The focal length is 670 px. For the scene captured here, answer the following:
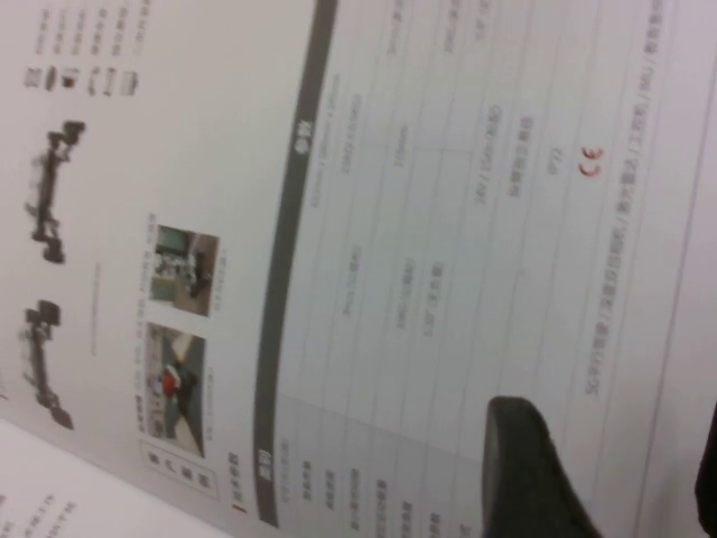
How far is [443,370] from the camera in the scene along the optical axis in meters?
0.174

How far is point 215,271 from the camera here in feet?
0.684

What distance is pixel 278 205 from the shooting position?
197 millimetres

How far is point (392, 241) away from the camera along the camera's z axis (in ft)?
0.591

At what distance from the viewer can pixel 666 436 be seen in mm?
156

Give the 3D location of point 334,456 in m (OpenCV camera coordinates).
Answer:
(-0.006, 0.051, 0.192)

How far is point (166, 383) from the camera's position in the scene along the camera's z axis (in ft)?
0.727

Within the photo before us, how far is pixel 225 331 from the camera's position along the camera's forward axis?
0.207 metres

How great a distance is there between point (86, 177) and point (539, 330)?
0.164m

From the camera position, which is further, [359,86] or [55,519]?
[55,519]

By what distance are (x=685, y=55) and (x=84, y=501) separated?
24.5 centimetres

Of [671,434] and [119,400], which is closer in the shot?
[671,434]

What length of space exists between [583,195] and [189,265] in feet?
0.392

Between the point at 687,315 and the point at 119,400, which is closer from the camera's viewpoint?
the point at 687,315

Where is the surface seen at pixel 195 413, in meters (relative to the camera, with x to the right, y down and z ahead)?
(-0.051, 0.043, 0.217)

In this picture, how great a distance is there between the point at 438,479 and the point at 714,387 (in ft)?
0.227

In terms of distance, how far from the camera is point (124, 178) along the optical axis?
9.00 inches

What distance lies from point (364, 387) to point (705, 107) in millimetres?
106

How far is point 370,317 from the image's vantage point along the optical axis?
7.21 inches

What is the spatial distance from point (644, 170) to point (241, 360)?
12.2 centimetres

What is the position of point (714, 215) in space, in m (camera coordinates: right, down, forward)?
(0.077, -0.013, 0.147)
